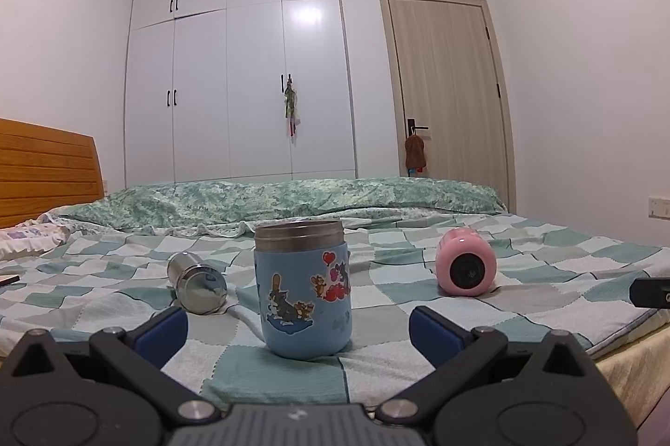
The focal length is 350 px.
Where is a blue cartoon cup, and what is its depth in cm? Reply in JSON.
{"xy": [302, 290], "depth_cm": 27.0}
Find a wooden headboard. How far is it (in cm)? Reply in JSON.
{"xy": [8, 169], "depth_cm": 116.0}
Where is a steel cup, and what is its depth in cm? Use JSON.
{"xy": [198, 289], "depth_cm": 40.9}
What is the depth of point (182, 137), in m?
2.386
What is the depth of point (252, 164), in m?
2.372
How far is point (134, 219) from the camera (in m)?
1.232
